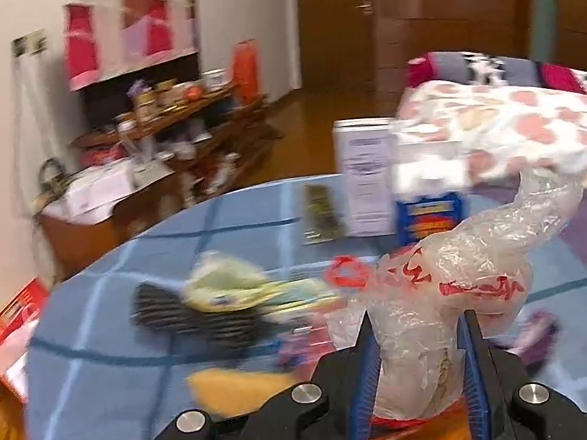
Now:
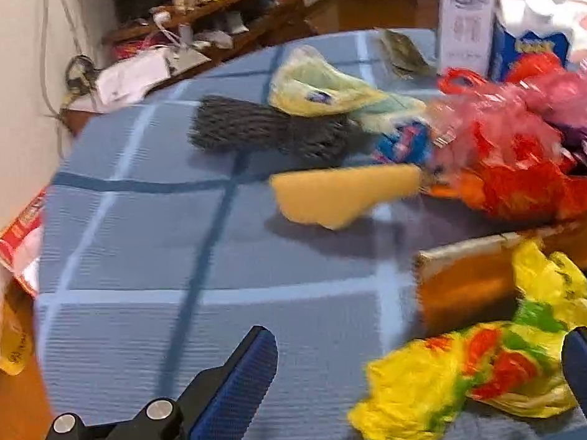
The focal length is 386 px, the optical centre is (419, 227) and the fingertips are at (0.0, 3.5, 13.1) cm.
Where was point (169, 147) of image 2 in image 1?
[118, 322]
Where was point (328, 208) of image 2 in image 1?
[228, 407]
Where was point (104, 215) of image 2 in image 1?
[73, 381]
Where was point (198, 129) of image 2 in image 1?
[137, 313]
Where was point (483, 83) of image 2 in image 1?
[365, 274]
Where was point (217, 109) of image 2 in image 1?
[148, 299]
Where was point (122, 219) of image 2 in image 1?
[87, 386]
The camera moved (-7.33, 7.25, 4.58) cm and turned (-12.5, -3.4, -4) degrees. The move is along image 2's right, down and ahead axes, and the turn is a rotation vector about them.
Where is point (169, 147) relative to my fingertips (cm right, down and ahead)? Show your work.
Match in image 1: (118, 322)
Lens distortion: too large to triangulate
Depth by eye ≈ 26.3 cm
Right of the camera ≈ -20.6 cm
Down from the camera ≈ -6.5 cm
From the fingertips = (right, down, depth) - fingertips = (-20.6, -6.5, 26.3) - (0.0, 3.5, 13.1) = (-20.6, -10.0, 13.2) cm
Between the fingers? no
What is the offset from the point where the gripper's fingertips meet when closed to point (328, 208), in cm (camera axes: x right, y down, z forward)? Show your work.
Match in image 1: (228, 407)
Lens distortion: too large to triangulate
Depth by eye ≈ 19.4 cm
Right of the camera = (x - centre x) · depth / focal length = (328 - 419) · 19.4 / 386 = -4.6 cm
Down from the camera = (y - centre y) · depth / focal length = (208 - 227) · 19.4 / 386 = -1.0 cm
From the fingertips = (right, down, depth) - fingertips = (-4.6, -1.0, 19.4) - (0.0, 3.5, 13.1) = (-4.6, -4.5, 6.3) cm
Between the fingers? no
